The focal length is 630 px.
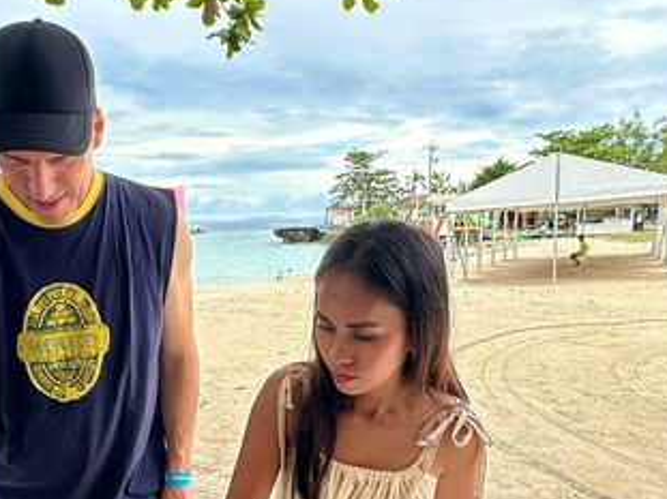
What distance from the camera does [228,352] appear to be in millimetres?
10693

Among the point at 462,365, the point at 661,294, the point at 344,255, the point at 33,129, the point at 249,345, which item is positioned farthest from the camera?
the point at 661,294

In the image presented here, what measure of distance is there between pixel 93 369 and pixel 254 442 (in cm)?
51

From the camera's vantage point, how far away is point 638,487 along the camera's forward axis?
18.1ft

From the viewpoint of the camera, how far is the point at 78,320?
165cm

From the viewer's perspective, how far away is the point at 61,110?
1.47m

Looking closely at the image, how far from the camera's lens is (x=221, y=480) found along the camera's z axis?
17.0 ft

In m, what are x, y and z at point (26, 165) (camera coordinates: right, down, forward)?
(-0.79, -0.21, 1.51)

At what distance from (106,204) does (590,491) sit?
500 cm

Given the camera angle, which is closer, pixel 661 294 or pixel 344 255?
pixel 344 255

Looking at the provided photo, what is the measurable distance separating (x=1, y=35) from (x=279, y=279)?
2539cm

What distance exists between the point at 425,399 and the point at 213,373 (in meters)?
7.72

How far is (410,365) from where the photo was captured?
1764 millimetres

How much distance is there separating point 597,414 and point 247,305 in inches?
437

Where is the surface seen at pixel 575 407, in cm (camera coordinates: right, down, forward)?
(266, 188, 774)

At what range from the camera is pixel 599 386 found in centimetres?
862

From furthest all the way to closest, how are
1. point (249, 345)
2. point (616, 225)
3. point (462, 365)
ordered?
point (616, 225), point (249, 345), point (462, 365)

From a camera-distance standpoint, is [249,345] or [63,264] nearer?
[63,264]

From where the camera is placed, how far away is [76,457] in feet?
5.25

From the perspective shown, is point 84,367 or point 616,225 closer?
point 84,367

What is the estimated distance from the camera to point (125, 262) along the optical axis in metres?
1.75

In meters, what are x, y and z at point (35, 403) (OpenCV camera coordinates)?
(-0.83, 0.43, 1.58)

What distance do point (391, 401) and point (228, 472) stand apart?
392cm
